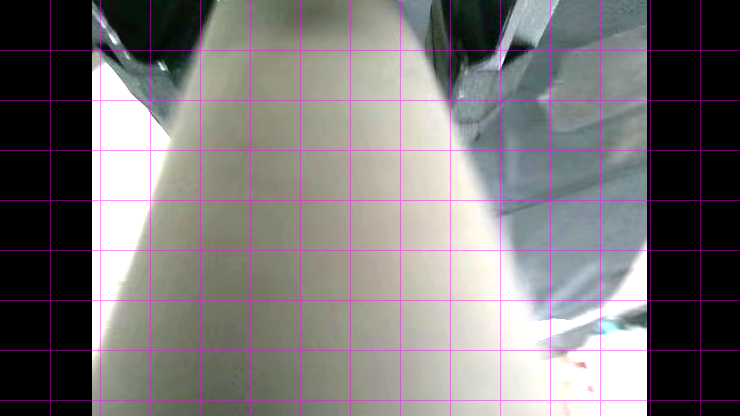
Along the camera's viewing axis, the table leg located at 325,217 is 4.8 cm out.
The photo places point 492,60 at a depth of 5.8 cm.
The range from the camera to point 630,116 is 22.7 cm.
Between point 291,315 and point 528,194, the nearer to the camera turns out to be point 291,315.
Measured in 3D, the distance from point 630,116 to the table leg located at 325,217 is 25.9 cm.
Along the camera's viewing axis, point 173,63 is 6.1 cm out.
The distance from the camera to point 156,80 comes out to 6.1 cm.
